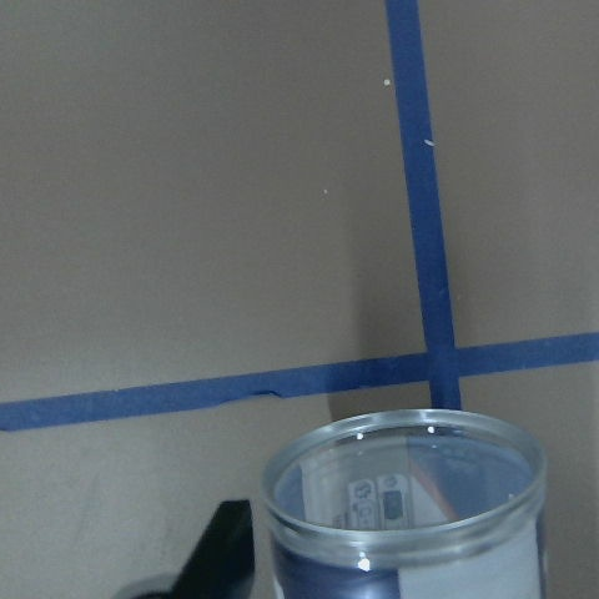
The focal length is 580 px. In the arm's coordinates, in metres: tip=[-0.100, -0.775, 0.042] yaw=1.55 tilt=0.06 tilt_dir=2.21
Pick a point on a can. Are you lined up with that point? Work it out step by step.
Can: at (406, 504)
Going straight down, the gripper lands at: (425, 510)
Error right in the image: about -0.003 m
Error up in the image: about -0.014 m
Image right, in the arm's axes = (cos(yaw), sin(yaw)) = (cos(1.55), sin(1.55)) = (0.021, 1.000)
Image up, in the arm's axes = (-sin(yaw), cos(yaw)) = (-1.000, 0.021)
Move = error right * image right + error up * image up = -0.003 * (0.021, 1.000) + (-0.014) * (-1.000, 0.021) = (0.014, -0.003) m
Target = tip + move = (-0.100, -0.775) + (0.014, -0.003) = (-0.086, -0.778) m
Length of the move = sqrt(0.014^2 + (-0.003)^2) = 0.014 m
Lined up (within 0.02 m)? 0.014 < 0.02, so yes
